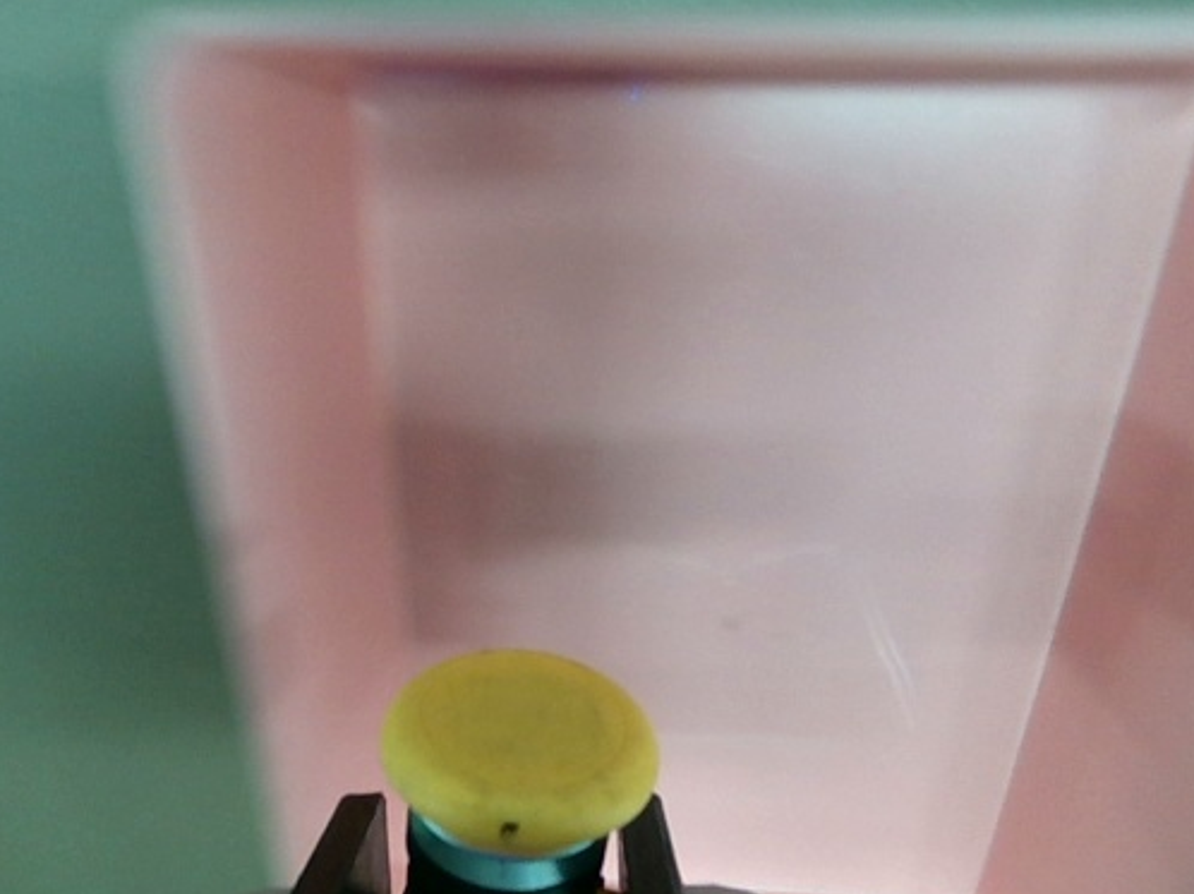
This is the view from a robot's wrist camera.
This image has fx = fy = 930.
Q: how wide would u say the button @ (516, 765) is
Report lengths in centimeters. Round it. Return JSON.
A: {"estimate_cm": 4}
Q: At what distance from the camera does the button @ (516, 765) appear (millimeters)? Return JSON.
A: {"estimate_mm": 129}
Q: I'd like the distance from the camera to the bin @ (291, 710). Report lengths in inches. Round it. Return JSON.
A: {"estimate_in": 9}
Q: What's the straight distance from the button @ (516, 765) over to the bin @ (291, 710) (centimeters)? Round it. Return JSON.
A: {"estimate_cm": 12}
